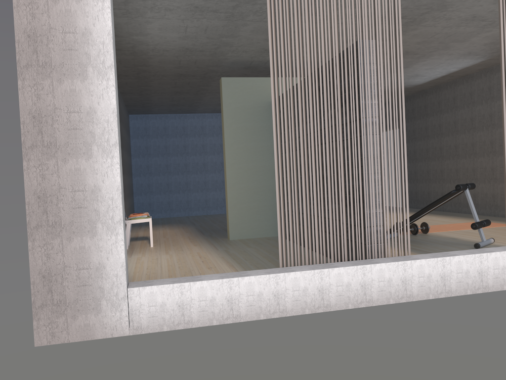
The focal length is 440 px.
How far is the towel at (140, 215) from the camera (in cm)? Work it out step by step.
Edges: (128, 216), (149, 214)
Real size ≈ 31.0 cm
Size in the image = √((149 − 128)² + (216 − 214)²) = 21 px
Depth = focal length × real size ÷ size in the image = 440 × 31.0 ÷ 21 = 649.5 cm
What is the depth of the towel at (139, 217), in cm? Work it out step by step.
Edges: (128, 218), (149, 216)
Real size ≈ 32.0 cm
Size in the image = √((149 − 128)² + (218 − 216)²) = 21 px
Depth = focal length × real size ÷ size in the image = 440 × 32.0 ÷ 21 = 670.5 cm
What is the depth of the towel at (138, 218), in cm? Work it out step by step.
Edges: (127, 219), (149, 217)
Real size ≈ 33.2 cm
Size in the image = √((149 − 127)² + (219 − 217)²) = 22 px
Depth = focal length × real size ÷ size in the image = 440 × 33.2 ÷ 22 = 664.0 cm
